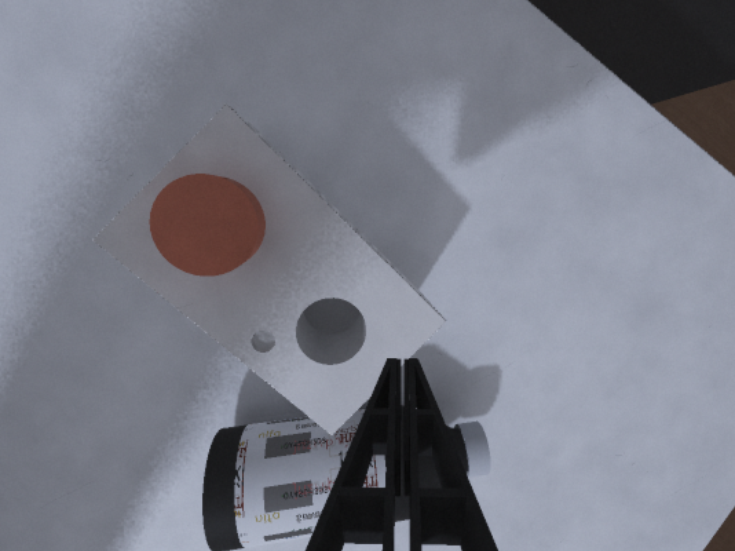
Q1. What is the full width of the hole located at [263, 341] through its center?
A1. approximately 1 cm

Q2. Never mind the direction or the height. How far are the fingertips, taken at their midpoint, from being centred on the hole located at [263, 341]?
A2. approximately 6 cm

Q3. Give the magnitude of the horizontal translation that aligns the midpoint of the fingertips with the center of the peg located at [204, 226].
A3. approximately 9 cm

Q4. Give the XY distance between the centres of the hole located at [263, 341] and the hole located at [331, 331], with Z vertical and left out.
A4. approximately 3 cm

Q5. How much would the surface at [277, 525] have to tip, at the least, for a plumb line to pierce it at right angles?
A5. approximately 8 degrees

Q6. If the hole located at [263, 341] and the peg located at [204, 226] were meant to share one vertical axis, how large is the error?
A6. approximately 5 cm

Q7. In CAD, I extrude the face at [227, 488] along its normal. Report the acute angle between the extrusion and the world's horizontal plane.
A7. approximately 56 degrees

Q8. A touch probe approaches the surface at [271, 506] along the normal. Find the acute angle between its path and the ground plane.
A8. approximately 77 degrees

